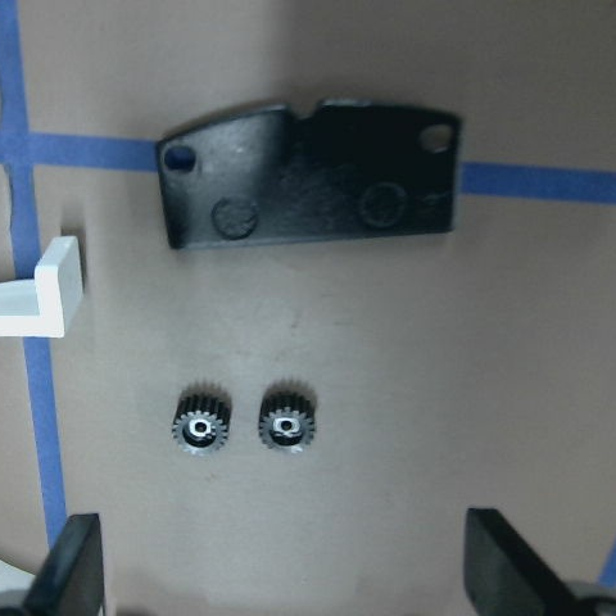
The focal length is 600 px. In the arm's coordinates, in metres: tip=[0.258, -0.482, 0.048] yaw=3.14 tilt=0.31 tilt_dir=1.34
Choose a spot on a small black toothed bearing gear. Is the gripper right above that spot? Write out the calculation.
Small black toothed bearing gear: at (202, 416)
Where the gripper would land: (280, 395)
Gap right in the image ≈ -0.028 m
Gap up in the image ≈ -0.006 m
Image right, in the arm's axes = (cos(yaw), sin(yaw)) = (cos(3.14), sin(3.14)) = (-1.000, 0.002)
Image up, in the arm's axes = (-sin(yaw), cos(yaw)) = (-0.002, -1.000)
Move = gap right × image right + gap up × image up = -0.028 × (-1.000, 0.002) + (-0.006) × (-0.002, -1.000) = (0.028, 0.006) m
New position = tip + move = (0.258, -0.482) + (0.028, 0.006) = (0.286, -0.476) m
Length of the move = √(0.028² + 0.006²) = 0.029 m
Lined up (within 0.02 m)? 0.029 ≥ 0.02, so no
